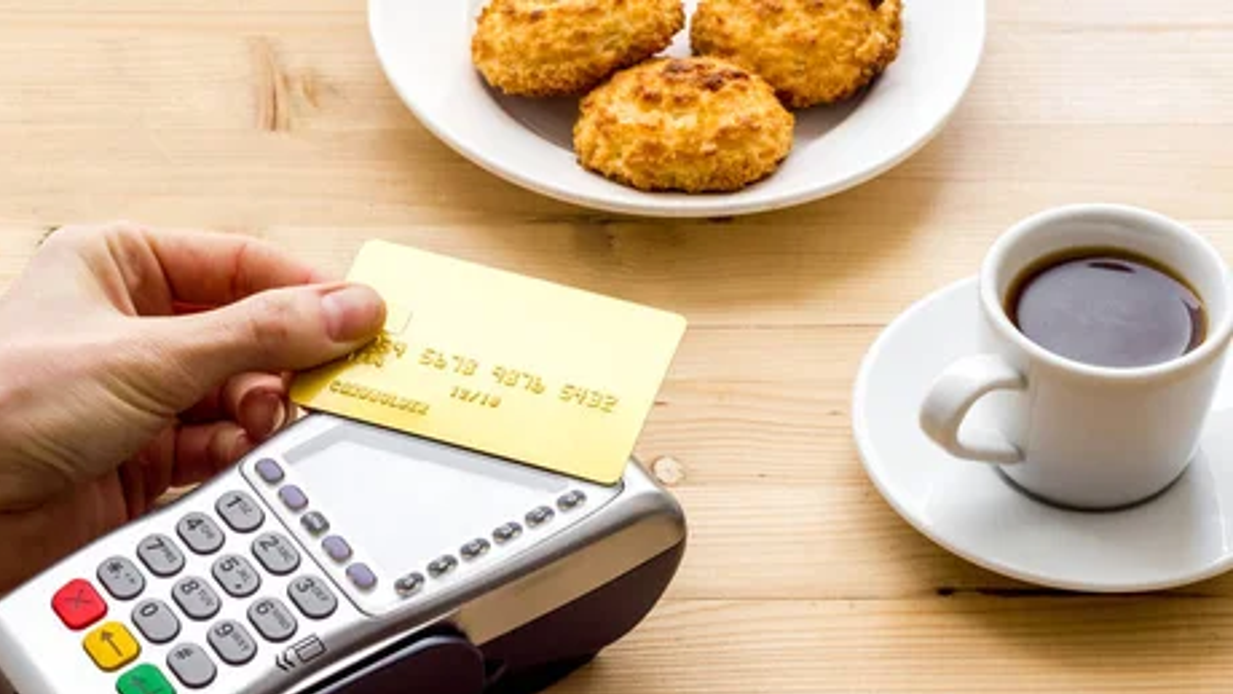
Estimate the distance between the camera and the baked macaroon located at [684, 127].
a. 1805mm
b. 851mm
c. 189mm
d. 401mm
b.

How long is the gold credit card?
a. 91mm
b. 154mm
a.

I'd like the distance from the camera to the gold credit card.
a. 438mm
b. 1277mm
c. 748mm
c.

